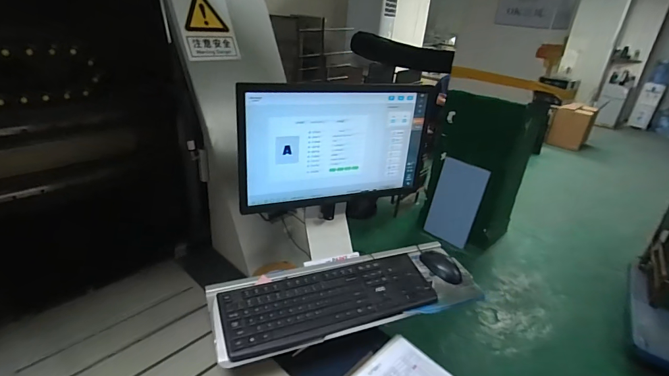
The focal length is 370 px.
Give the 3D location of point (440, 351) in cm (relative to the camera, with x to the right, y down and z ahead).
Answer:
(55.9, 85.9, 193.7)

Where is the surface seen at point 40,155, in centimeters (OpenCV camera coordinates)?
(-79.6, -8.8, 99.3)

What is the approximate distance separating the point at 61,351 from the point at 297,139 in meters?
0.64

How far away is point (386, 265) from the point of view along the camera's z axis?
0.86 metres

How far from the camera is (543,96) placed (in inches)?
90.94

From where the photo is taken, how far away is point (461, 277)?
0.89 metres

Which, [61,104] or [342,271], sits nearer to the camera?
[342,271]

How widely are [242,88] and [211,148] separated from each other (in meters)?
0.33

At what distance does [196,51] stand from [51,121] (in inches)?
17.91

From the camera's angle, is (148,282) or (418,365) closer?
(418,365)

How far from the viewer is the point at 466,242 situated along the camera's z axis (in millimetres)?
2777

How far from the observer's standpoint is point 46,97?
96.7 centimetres

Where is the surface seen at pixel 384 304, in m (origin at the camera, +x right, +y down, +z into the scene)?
(0.104, 0.244, 0.770)

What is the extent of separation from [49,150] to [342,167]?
32.39 inches

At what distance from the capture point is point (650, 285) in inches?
86.09

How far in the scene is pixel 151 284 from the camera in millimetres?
913

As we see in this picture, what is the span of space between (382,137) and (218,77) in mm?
475

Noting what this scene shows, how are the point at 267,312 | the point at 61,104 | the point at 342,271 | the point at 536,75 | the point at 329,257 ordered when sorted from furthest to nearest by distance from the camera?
the point at 536,75
the point at 61,104
the point at 329,257
the point at 342,271
the point at 267,312

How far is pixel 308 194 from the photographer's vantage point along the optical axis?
80.8 cm

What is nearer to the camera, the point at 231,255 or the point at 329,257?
the point at 329,257

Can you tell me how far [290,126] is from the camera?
2.390ft

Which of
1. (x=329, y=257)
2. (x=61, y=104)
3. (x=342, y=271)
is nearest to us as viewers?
(x=342, y=271)

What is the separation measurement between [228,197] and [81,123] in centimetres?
49.0
